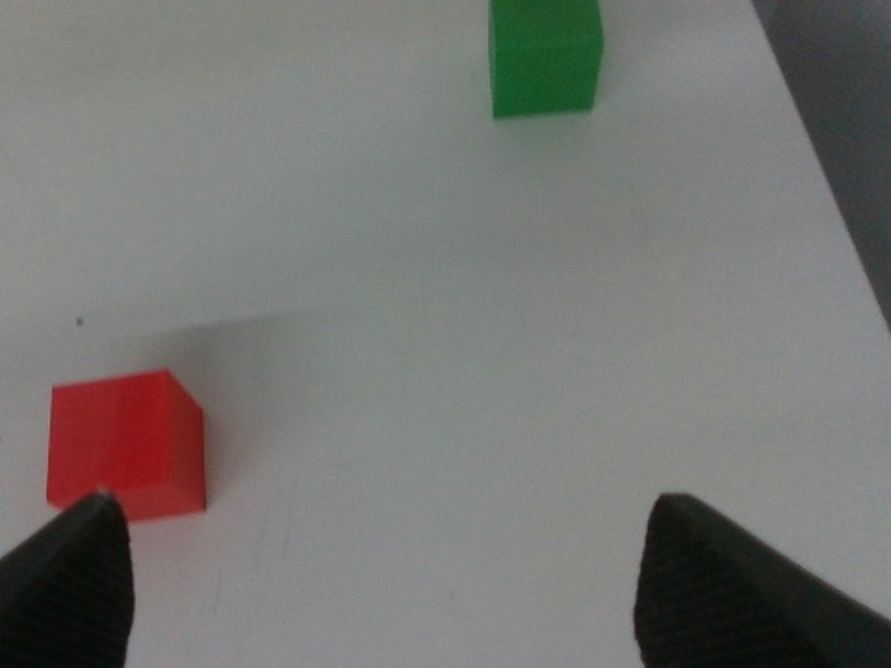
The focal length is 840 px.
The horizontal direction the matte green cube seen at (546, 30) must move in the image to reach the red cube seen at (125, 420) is left.
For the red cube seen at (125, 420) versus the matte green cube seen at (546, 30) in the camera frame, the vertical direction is down.
